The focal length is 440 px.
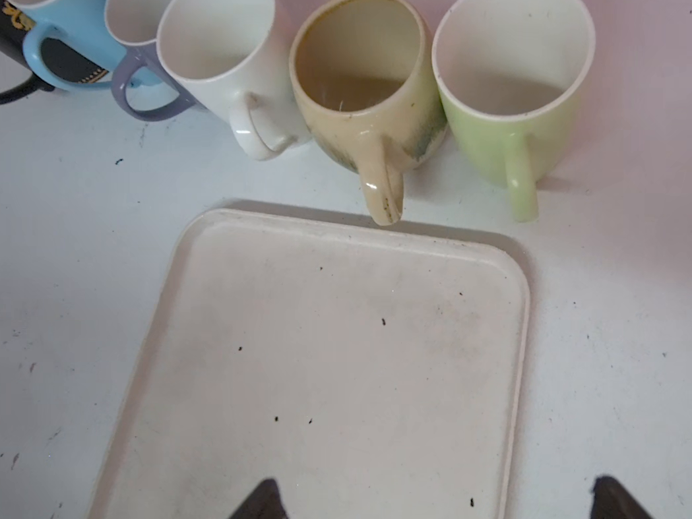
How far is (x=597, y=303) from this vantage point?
0.255 meters

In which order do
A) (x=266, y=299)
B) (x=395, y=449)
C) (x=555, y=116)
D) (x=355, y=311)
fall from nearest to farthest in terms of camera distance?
1. (x=555, y=116)
2. (x=395, y=449)
3. (x=355, y=311)
4. (x=266, y=299)

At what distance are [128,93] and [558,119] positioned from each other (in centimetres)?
40.5

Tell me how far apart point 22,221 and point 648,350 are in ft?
1.713

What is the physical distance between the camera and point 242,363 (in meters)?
0.336

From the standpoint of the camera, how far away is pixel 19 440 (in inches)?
15.54

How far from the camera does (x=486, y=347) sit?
0.895ft

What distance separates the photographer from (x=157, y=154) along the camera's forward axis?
42.6 centimetres

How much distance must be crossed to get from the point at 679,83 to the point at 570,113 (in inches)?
5.51

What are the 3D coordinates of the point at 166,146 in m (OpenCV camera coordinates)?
(-0.151, -0.094, 0.425)

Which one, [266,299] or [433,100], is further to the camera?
[266,299]

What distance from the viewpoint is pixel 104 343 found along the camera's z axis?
390 millimetres

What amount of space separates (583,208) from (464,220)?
81mm

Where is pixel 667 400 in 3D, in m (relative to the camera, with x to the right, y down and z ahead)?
(0.186, 0.077, 0.227)

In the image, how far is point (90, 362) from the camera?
0.390 meters

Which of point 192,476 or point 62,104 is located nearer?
point 192,476

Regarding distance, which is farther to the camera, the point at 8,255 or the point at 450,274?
the point at 8,255

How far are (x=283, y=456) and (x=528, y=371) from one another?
167 mm

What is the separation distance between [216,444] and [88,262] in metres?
0.194

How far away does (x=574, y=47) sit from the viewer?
8.53 inches

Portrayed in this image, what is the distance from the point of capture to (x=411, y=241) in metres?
0.307

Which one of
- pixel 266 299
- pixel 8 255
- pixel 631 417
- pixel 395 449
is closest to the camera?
pixel 631 417

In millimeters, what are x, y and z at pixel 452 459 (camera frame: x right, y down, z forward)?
(66, 114, 264)
